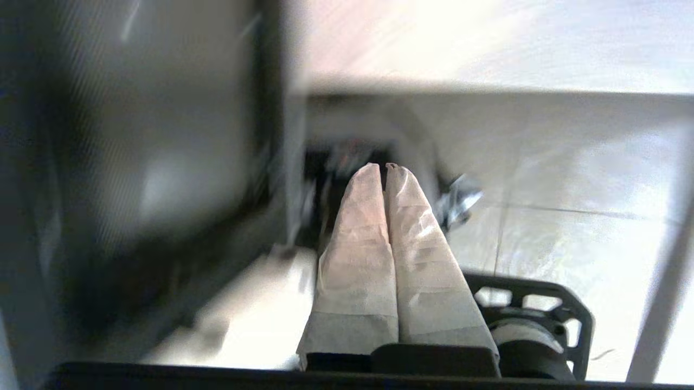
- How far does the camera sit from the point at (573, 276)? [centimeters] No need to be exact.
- It's about 102 cm away.
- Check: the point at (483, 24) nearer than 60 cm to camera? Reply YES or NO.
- YES
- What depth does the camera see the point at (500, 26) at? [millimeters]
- 314 mm, roughly.
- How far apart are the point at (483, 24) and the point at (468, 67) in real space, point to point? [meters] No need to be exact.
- It comes to 0.04 m.
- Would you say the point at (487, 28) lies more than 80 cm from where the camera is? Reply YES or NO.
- NO
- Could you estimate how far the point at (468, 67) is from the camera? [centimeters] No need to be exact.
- Its depth is about 33 cm.
